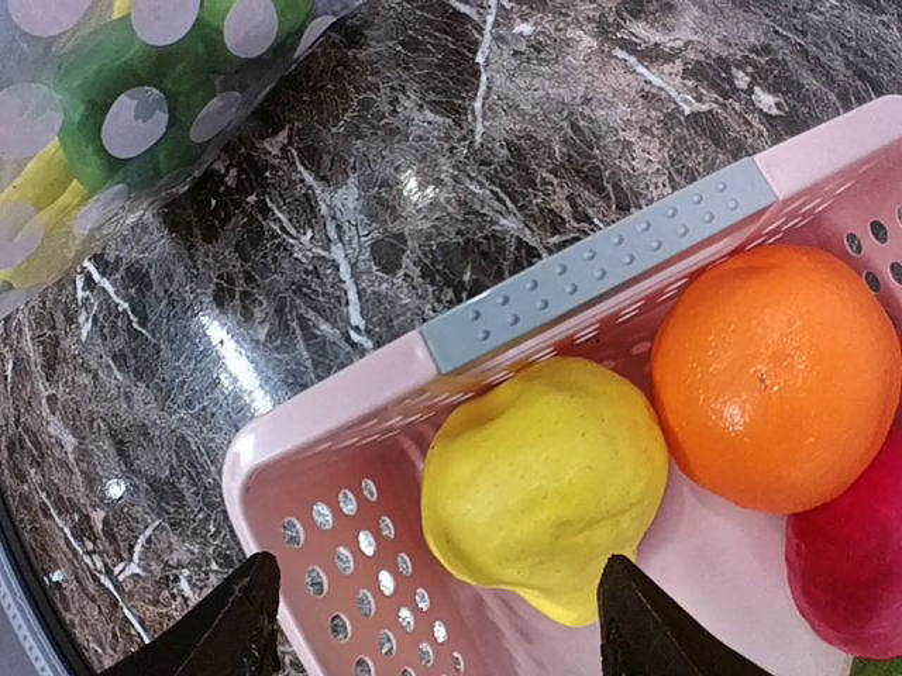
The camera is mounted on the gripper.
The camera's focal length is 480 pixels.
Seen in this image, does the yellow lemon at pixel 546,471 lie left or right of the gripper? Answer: right
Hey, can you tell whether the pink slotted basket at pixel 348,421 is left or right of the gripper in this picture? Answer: left
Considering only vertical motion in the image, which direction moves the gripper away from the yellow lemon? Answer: down
